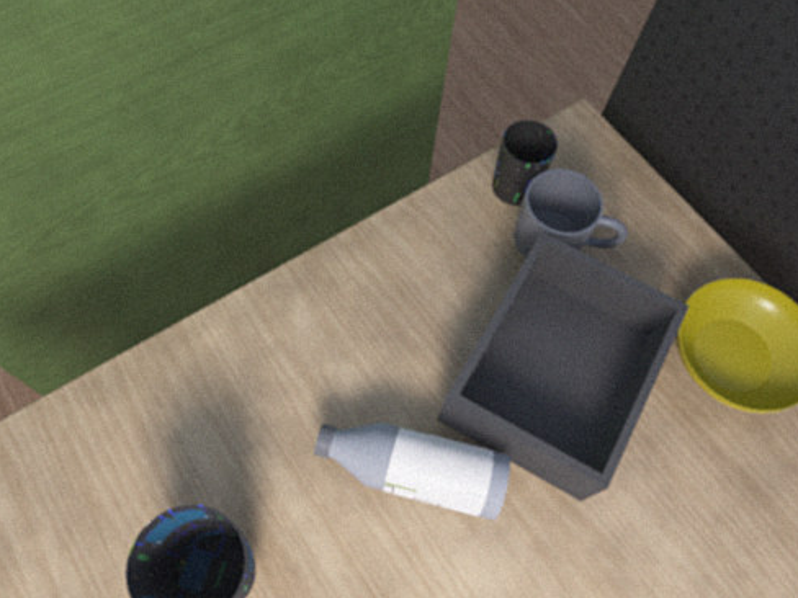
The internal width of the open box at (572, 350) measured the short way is 13.5 cm.
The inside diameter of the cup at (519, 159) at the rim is 5.4 cm.
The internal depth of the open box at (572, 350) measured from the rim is 6.2 cm.
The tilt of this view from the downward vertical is 27 degrees.
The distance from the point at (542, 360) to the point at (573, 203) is 17.9 cm.
